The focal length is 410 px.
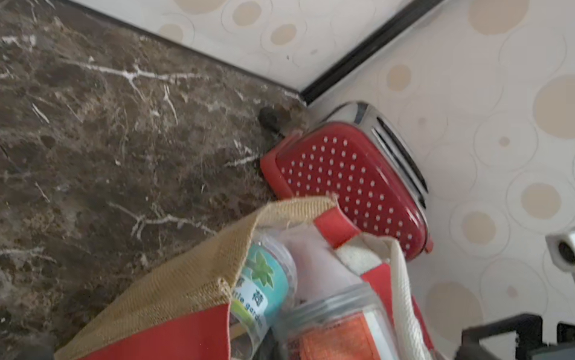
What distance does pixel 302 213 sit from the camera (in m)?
0.35

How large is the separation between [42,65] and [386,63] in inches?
28.64

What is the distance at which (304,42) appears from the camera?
2.923 feet

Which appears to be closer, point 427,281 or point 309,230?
point 309,230

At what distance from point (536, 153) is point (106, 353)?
0.76m

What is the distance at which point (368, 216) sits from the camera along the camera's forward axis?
2.174ft

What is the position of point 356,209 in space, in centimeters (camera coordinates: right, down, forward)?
(10.6, 4.0, 66.5)

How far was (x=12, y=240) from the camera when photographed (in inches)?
14.72

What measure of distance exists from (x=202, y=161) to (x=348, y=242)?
1.046 feet

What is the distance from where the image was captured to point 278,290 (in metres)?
0.29

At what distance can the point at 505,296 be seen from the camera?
0.79 m

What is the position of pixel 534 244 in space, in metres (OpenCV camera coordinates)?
(0.425, 0.100, 0.762)

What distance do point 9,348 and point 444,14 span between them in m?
0.91

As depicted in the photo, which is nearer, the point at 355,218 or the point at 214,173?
the point at 214,173

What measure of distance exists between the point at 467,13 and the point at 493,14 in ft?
0.17

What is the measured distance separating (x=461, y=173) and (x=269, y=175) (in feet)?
1.30

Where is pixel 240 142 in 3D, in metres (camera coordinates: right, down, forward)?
(-0.087, -0.065, 0.719)

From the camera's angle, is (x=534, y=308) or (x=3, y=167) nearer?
(x=3, y=167)

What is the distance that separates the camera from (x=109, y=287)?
42.8 cm

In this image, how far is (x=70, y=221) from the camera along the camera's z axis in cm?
42.5

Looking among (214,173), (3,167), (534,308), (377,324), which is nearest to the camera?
(377,324)

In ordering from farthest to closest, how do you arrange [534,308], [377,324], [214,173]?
[534,308]
[214,173]
[377,324]

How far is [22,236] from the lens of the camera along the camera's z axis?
38.1 cm
